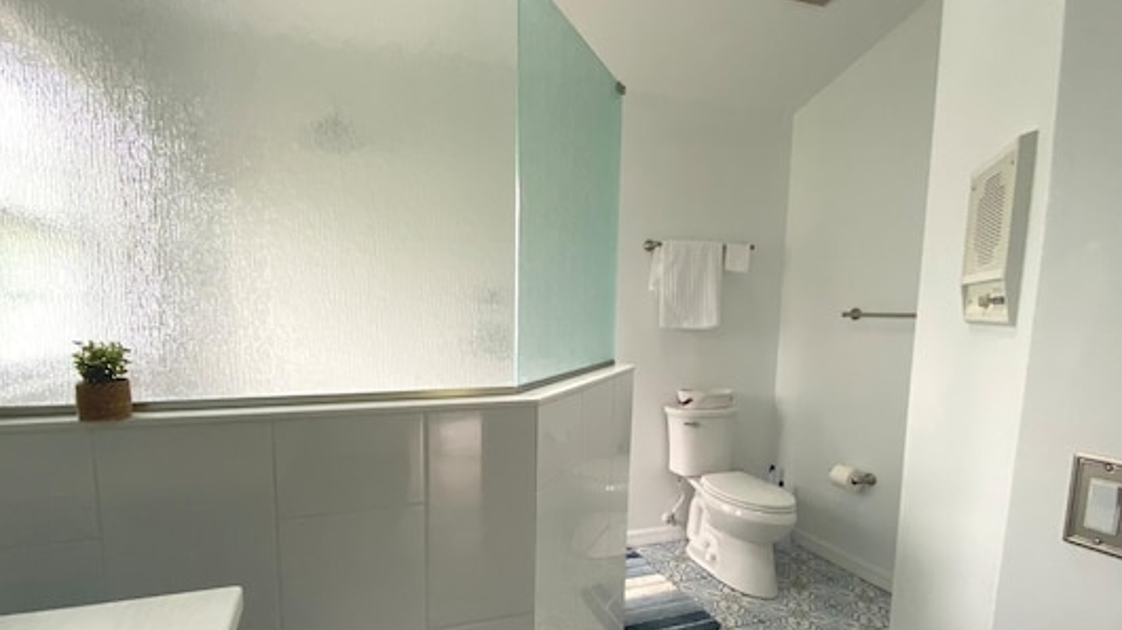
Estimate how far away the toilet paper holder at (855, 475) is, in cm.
235.2
